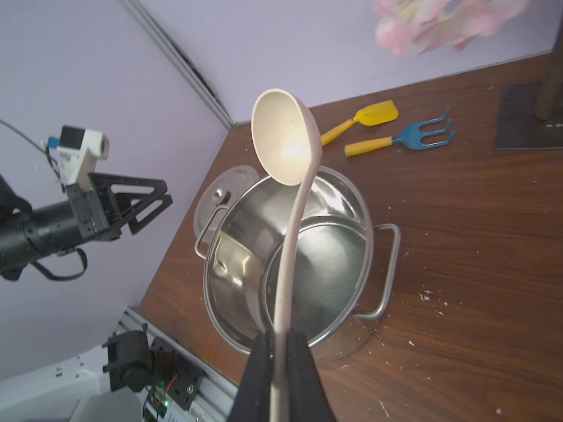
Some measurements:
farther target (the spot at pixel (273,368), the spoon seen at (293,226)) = spoon seen at (293,226)
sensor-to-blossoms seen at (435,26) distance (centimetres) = 15.9
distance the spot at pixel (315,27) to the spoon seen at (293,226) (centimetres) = 64.2
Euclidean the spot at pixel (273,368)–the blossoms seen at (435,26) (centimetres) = 20.7
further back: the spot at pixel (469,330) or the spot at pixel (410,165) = spot at pixel (410,165)
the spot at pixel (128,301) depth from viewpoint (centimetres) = 74.6
